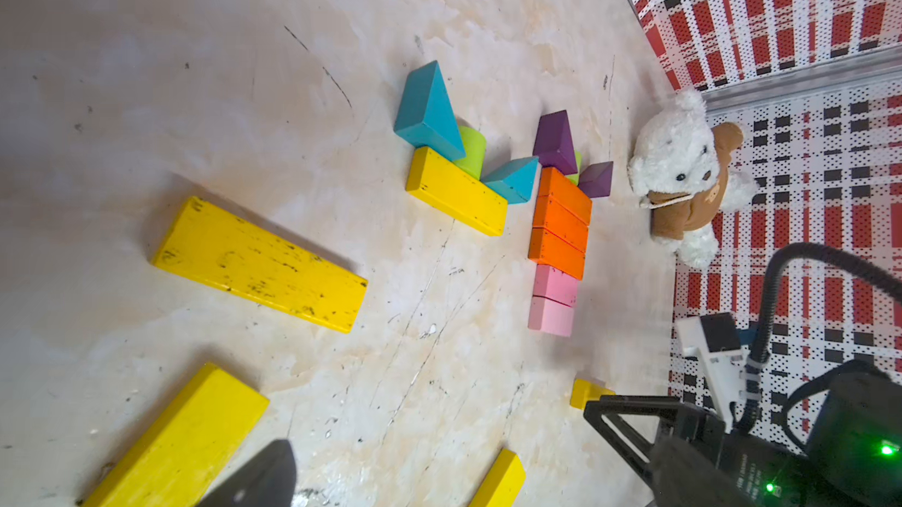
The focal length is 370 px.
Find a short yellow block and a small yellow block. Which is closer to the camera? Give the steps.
Short yellow block: at (436, 182), depth ≈ 24.6 cm
Small yellow block: at (498, 490), depth ≈ 30.0 cm
Comparison: 24.6 < 30.0
Closer: short yellow block
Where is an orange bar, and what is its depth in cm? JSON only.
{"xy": [550, 251], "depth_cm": 35.4}
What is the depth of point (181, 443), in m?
0.148
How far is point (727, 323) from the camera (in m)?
0.319
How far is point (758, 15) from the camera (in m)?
0.595
